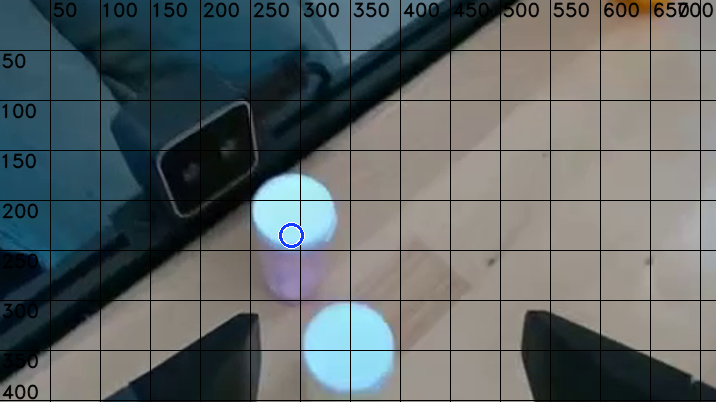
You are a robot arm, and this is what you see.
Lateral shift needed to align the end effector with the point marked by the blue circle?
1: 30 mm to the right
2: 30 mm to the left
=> 2
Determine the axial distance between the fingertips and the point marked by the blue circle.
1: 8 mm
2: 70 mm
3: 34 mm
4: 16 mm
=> 2
